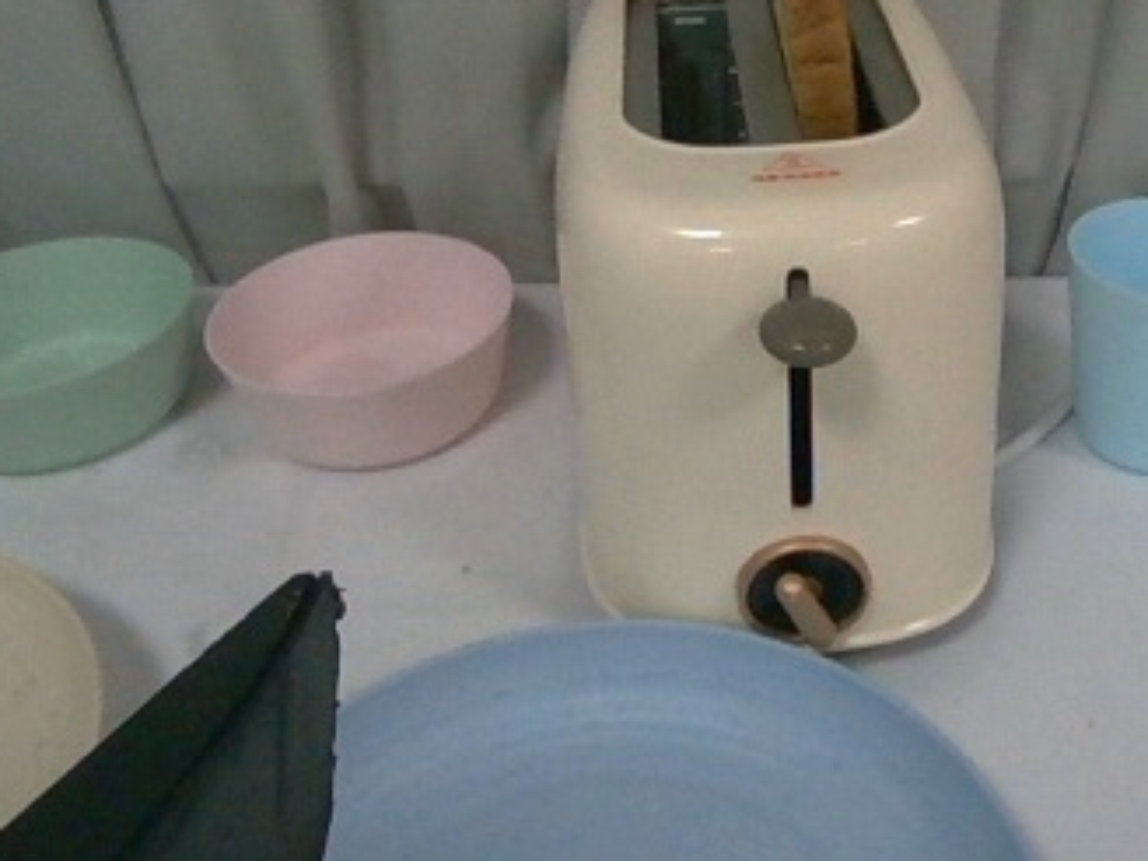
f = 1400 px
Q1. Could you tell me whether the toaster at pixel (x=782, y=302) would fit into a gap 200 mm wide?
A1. Yes.

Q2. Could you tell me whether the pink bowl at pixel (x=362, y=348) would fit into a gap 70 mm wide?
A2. No.

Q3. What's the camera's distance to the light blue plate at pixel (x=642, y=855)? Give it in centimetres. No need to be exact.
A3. The camera is 37 cm from the light blue plate at pixel (x=642, y=855).

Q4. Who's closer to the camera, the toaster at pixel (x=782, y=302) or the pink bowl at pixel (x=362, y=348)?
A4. The closer one is the toaster.

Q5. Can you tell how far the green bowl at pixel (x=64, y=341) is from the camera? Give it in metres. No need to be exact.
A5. The green bowl at pixel (x=64, y=341) sits about 0.59 m away.

